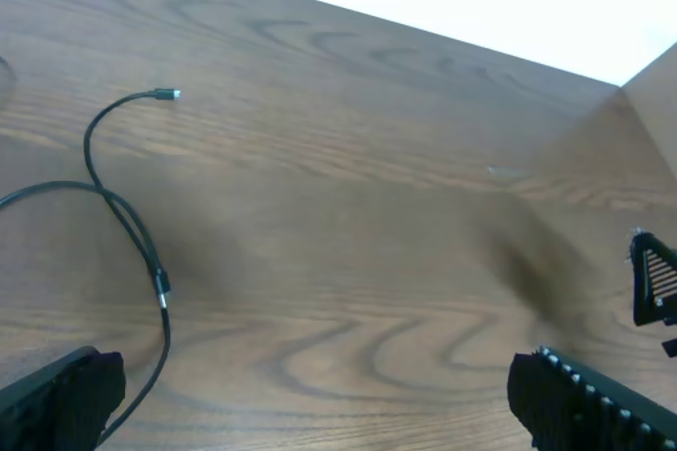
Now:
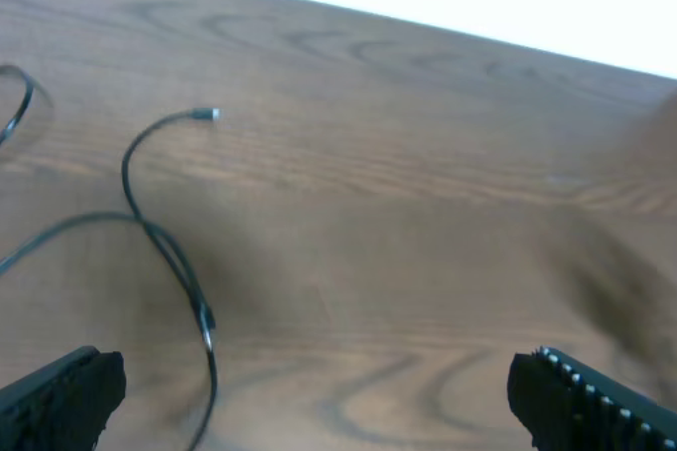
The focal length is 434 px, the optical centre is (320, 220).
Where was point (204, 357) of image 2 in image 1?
[158, 317]
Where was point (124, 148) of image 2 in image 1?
[86, 122]
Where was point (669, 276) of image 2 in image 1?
[589, 259]
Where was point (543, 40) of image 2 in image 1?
[493, 40]
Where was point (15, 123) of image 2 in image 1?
out of view
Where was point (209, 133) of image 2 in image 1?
[170, 112]
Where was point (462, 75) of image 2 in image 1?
[415, 69]
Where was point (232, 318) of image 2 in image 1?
[185, 283]
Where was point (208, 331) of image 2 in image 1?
[163, 294]
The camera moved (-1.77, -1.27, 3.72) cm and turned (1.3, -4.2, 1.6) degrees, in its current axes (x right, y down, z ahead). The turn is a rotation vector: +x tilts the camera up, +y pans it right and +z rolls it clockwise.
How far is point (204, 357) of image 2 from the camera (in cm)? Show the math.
Match in image 1: (158, 317)
Lens distortion: small
With the camera's turn undone = (158, 317) rotated by (-1.3, 4.2, -1.6) degrees = (195, 329)
Disparity in y = 329 - 357 = -28 px
Pixels from centre = 329 - 220 = 109 px
Depth = (focal length * move down - pixels from centre * move ahead) / disparity = (434 * (-1.27) - 109 * 3.72) / (-28) = (-551.18 - 405.48) / (-28) = -956.66 / (-28) = 34.2 cm
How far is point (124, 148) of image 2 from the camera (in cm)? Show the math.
Match in image 1: (86, 122)
Lens distortion: small
With the camera's turn undone = (86, 122) rotated by (-1.3, 4.2, -1.6) degrees = (124, 141)
Disparity in y = 141 - 148 = -7 px, too small to triangulate
Estimated depth ≈ 42.0 cm
